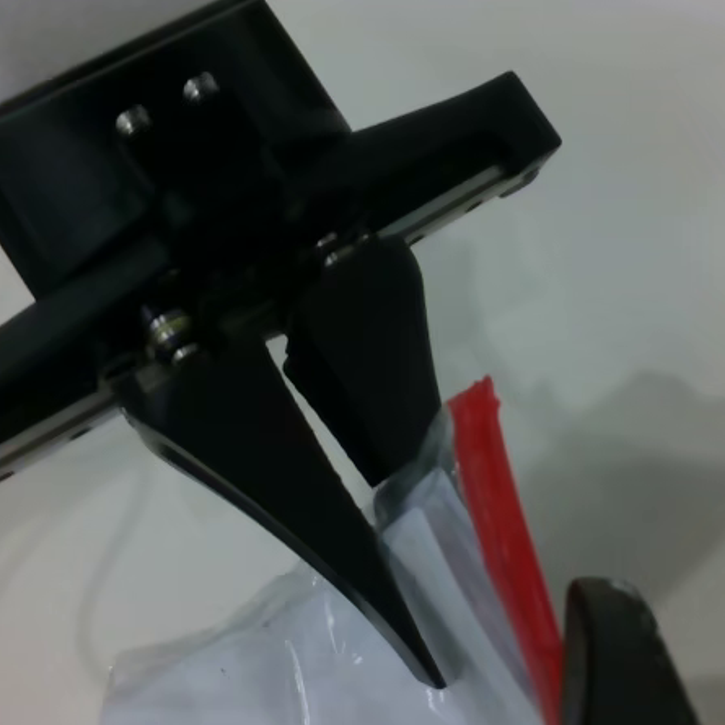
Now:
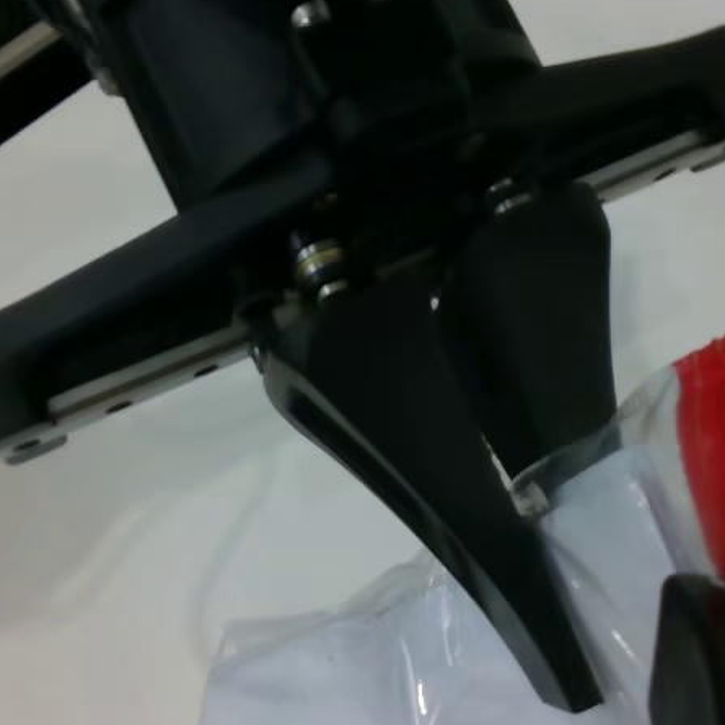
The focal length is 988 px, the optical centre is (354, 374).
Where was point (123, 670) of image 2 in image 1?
[17, 694]
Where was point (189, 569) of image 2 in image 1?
[74, 587]
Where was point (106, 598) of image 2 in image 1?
out of view
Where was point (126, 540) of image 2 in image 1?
[8, 565]
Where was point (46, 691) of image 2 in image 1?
out of view
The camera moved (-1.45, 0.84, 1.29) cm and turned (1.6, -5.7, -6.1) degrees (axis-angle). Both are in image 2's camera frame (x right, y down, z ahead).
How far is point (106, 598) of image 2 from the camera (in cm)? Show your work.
Match in image 1: out of view, so can't triangulate
Estimated depth: about 36.2 cm
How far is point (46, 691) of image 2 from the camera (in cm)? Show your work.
Match in image 1: out of view, so can't triangulate
Estimated depth: about 34.9 cm
